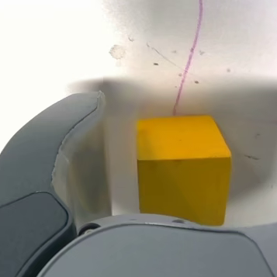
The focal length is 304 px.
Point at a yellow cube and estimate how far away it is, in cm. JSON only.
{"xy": [181, 177], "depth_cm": 13.0}
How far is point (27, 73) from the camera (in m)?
0.159
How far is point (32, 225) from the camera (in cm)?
6.7
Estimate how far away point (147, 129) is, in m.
0.154
